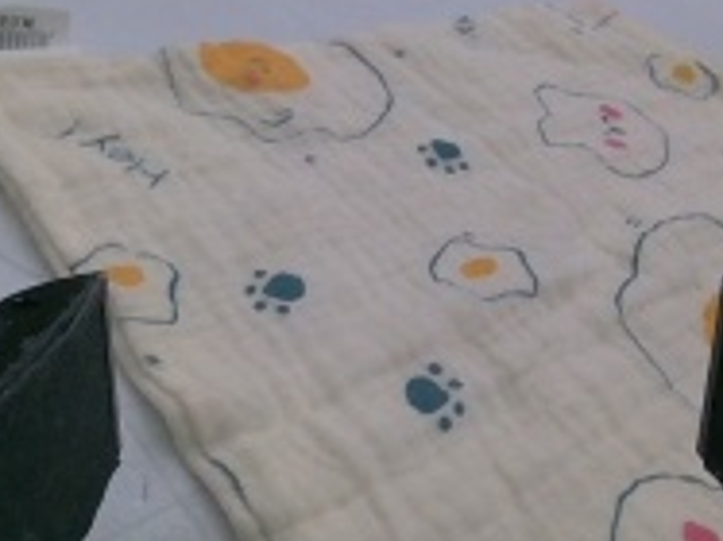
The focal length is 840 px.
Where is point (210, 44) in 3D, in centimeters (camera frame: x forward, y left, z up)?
(29.2, 5.3, 7.9)

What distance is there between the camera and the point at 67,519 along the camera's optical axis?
3.23 inches

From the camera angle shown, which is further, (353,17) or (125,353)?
(353,17)

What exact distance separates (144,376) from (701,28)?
13.27 inches

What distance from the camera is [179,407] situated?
17.2 centimetres

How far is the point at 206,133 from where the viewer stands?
0.821ft

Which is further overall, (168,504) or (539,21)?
(539,21)

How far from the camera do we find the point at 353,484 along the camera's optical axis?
0.17 meters

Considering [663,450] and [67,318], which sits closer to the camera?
[67,318]

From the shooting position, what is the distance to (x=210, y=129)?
253 millimetres

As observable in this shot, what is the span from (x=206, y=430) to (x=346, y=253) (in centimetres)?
7.0

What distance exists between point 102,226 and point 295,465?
0.08 metres

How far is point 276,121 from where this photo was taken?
10.37 inches

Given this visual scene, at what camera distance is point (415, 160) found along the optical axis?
26.3 cm

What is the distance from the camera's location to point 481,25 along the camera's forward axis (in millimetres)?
352

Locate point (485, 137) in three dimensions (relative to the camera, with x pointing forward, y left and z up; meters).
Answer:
(0.283, -0.041, 0.044)

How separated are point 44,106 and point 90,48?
0.131 ft

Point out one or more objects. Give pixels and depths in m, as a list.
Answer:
- cloth (516, 303): 0.221 m
- small label (21, 28): 0.273 m
